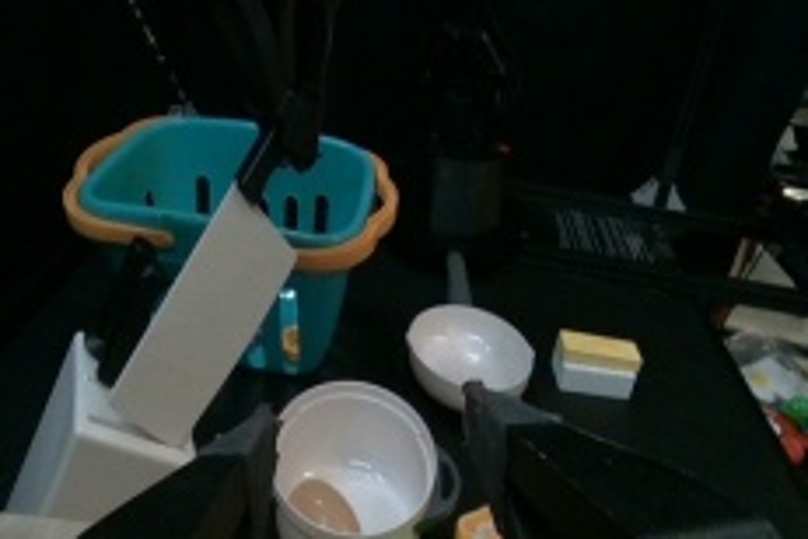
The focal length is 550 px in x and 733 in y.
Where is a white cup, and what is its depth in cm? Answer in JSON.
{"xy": [351, 477], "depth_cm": 44.9}
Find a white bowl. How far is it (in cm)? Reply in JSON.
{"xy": [463, 348], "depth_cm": 57.9}
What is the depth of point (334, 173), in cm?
60.6
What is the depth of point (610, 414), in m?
0.543
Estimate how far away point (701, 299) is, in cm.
73.5
